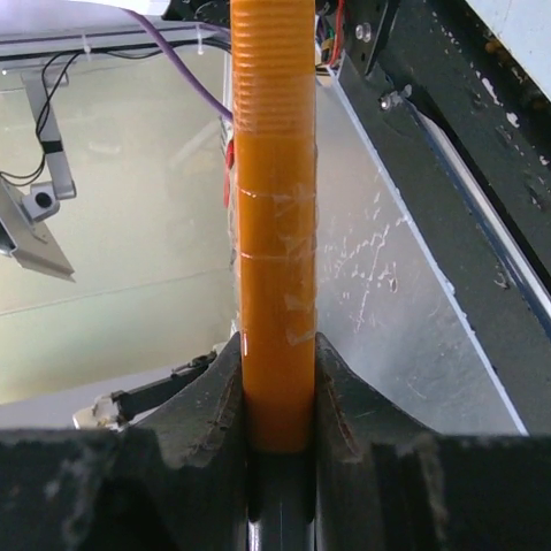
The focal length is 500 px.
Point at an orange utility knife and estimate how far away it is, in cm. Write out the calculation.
Position in the image: (274, 207)
Opposite edges: (236, 227), (315, 226)
Apparent size = √((315 - 236)² + (227 - 226)²) = 79 px
Real size ≈ 1.4 cm
Distance from the camera = focal length × real size / apparent size = 500 × 1.4 / 79 = 8.9 cm
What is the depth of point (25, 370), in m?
1.624
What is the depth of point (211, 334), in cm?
180.2
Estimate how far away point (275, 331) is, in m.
0.091
